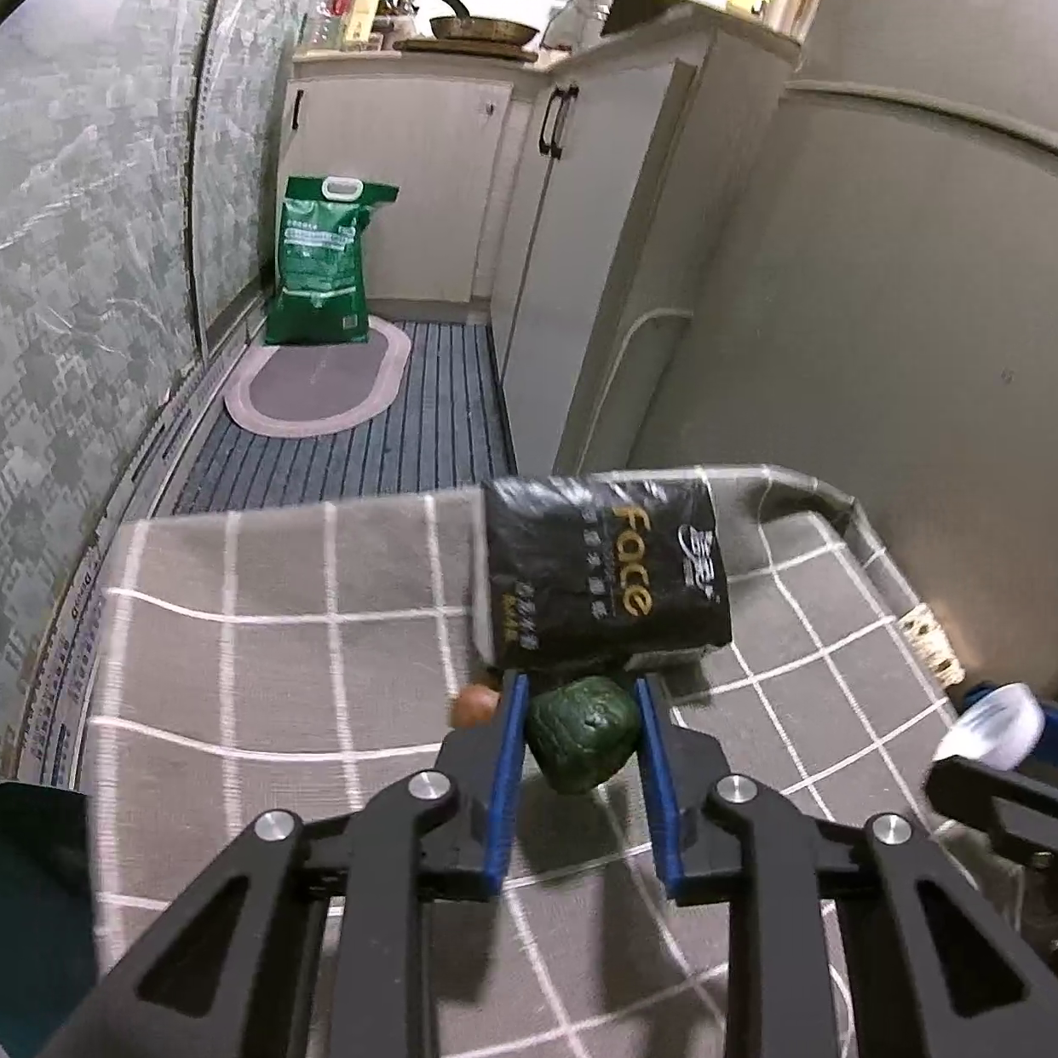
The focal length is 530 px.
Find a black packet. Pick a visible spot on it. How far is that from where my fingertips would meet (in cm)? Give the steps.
Where the fingertips would meet: at (577, 692), depth ≈ 13.1 cm
Black packet: at (602, 578), depth ≈ 14.3 cm
Forward = object depth − fingertip depth = 14.3 − 13.1 = 1.2 cm
Right of the fingertips ≈ 0.7 cm
Down from the fingertips ≈ -2.8 cm
Straight-line distance = √(forward² + right² + down²) = √(1.2² + 0.7² + (-2.8)²) = 3.1 cm
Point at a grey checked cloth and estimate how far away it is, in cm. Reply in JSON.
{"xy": [261, 672], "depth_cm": 12.2}
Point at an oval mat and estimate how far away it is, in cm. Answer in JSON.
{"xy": [321, 382], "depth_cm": 97.6}
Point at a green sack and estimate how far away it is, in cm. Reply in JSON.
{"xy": [321, 263], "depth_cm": 96.0}
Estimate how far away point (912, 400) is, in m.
0.213
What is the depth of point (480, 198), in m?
1.031
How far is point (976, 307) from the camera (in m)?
0.166
